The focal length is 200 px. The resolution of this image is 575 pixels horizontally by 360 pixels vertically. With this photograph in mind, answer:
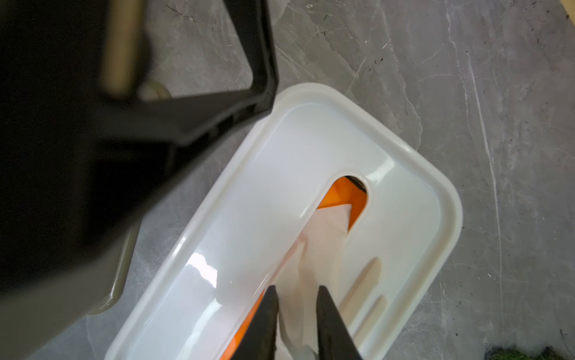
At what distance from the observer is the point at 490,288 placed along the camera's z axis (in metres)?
0.262

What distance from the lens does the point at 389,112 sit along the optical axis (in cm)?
22.8

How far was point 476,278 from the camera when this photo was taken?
0.257 meters

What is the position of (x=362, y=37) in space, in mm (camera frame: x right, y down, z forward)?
(76, -145, 220)

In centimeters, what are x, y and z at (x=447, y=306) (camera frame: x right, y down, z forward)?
(19.0, 14.5, 24.8)

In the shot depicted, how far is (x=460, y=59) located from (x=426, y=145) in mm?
112

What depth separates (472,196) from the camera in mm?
254

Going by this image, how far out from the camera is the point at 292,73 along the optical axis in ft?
0.670

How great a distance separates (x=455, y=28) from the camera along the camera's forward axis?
0.246 m

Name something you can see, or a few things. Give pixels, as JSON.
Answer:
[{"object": "tissue", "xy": [327, 231]}]

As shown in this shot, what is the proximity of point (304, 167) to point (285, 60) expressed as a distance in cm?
12.0

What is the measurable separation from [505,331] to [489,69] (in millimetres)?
322

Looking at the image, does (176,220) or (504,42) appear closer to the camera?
(176,220)

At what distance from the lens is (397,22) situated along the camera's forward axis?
0.751ft

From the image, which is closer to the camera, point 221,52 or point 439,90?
point 221,52

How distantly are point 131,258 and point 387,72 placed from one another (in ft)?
1.015

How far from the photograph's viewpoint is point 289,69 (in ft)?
0.667

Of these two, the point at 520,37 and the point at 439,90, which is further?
the point at 520,37
